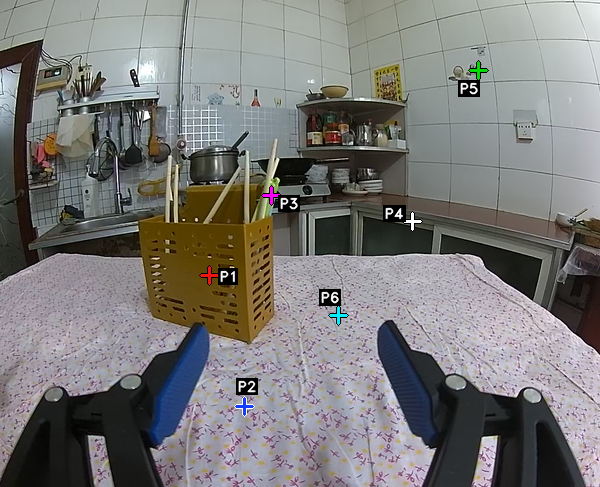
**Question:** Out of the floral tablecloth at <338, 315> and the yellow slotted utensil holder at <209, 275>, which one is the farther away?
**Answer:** The floral tablecloth is the farther one.

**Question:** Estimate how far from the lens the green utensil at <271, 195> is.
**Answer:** 326 millimetres from the camera.

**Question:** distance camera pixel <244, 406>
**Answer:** 206 millimetres.

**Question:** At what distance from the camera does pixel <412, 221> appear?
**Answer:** About 1215 millimetres from the camera.

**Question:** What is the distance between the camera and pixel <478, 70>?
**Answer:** Approximately 1212 millimetres.

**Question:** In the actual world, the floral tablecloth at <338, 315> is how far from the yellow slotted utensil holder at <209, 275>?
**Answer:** I'd say 167 millimetres.

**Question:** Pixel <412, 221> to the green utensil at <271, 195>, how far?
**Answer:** Straight line: 1037 millimetres.

